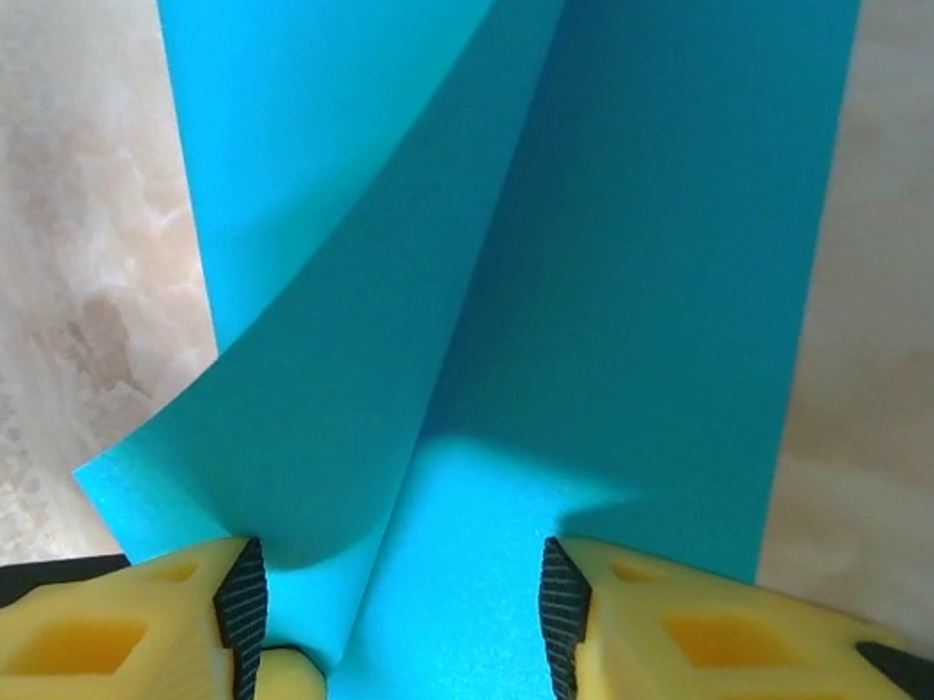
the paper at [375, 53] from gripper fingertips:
0.067 m
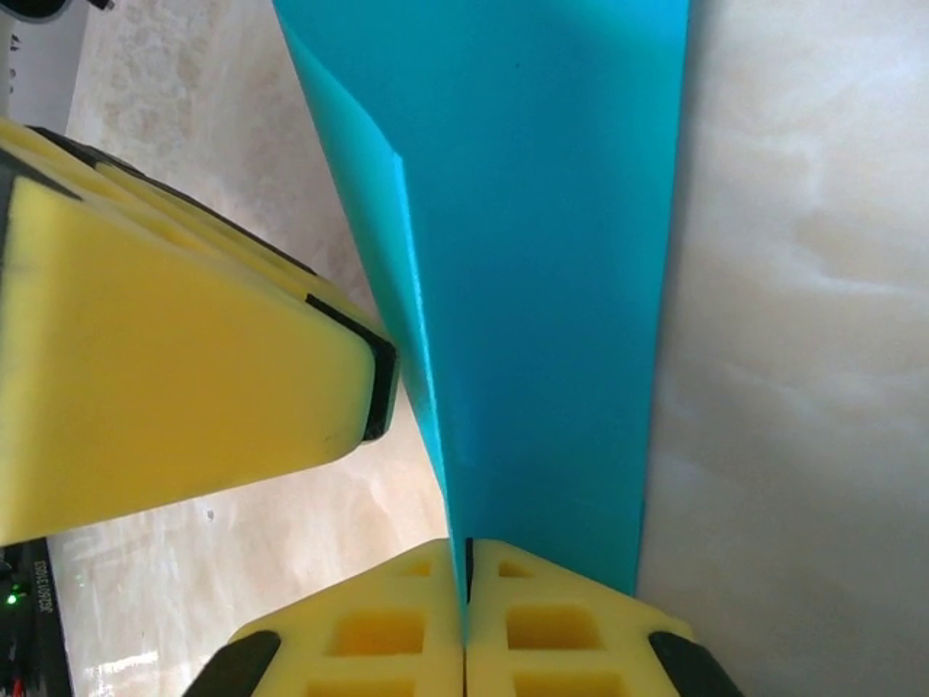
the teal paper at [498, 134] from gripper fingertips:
0.073 m
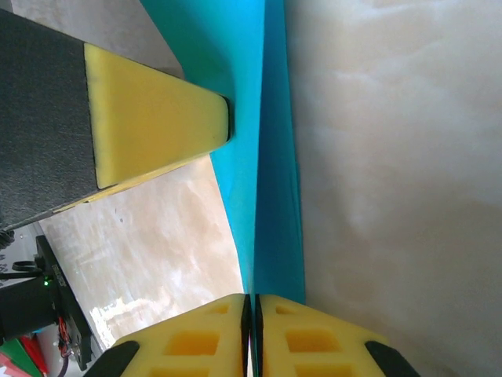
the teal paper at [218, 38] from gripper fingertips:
0.087 m
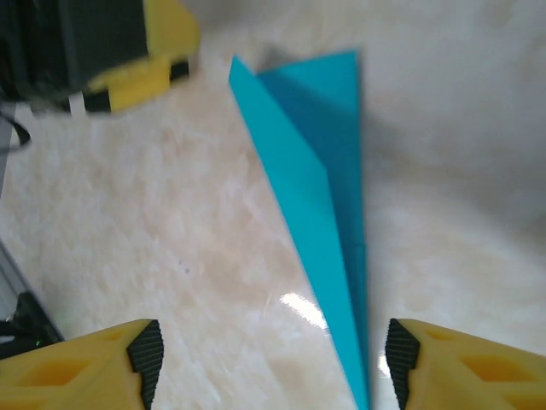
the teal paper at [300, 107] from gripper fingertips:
0.141 m
